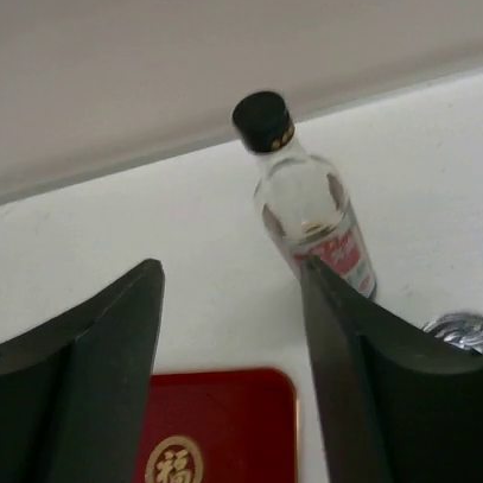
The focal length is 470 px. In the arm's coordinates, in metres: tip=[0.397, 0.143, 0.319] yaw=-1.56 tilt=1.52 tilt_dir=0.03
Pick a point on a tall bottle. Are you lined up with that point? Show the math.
Tall bottle: at (310, 204)
Going straight down, the gripper lands at: (378, 438)
Error right in the picture ≈ 0.003 m
Error up in the picture ≈ 0.107 m
Picture right, in the arm's axes = (cos(yaw), sin(yaw)) = (cos(-1.56), sin(-1.56)) = (0.011, -1.000)
Picture up, in the arm's axes = (-sin(yaw), cos(yaw)) = (1.000, 0.011)
Move = error right × picture right + error up × picture up = 0.003 × (0.011, -1.000) + 0.107 × (1.000, 0.011) = (0.107, -0.002) m
New position = tip + move = (0.397, 0.143) + (0.107, -0.002) = (0.504, 0.141) m
Distance to move = √(0.107² + (-0.002)²) = 0.107 m
Lined up (within 0.02 m)? 0.107 ≥ 0.02, so no
